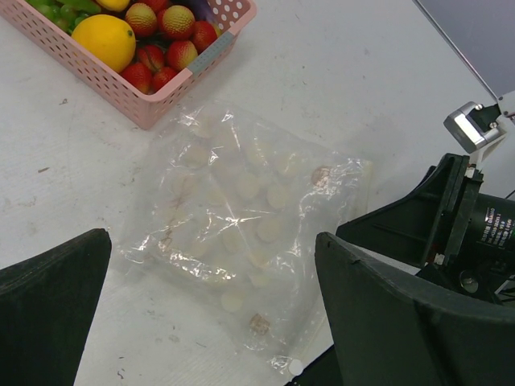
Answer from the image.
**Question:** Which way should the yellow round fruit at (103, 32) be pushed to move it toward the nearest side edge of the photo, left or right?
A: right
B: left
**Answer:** B

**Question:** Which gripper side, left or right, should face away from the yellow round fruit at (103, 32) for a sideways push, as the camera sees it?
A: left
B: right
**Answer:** B

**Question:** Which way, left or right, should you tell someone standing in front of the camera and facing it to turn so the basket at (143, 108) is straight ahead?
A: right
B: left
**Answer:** A

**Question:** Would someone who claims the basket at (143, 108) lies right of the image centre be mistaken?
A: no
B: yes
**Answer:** B

